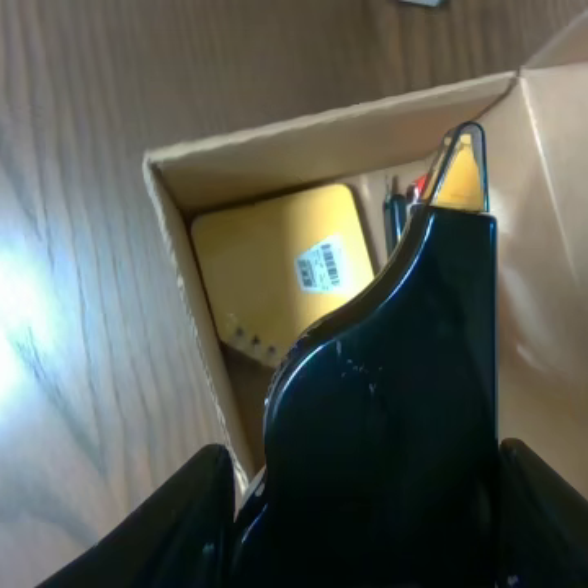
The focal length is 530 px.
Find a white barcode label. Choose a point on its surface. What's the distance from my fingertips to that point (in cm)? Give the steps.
Where the fingertips would meet: pixel (353, 486), depth ≈ 9.5 cm
White barcode label: pixel (320, 268), depth ≈ 25.7 cm
Ahead = object depth − fingertip depth = 25.7 − 9.5 = 16.2 cm
Right of the fingertips ≈ -1.6 cm
Down from the fingertips ≈ -4.6 cm
Total distance = √(ahead² + right² + down²) = √(16.2² + (-1.6)² + (-4.6)²) = 16.9 cm
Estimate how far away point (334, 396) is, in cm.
8.0
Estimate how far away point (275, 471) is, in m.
0.08
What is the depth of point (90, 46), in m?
0.25
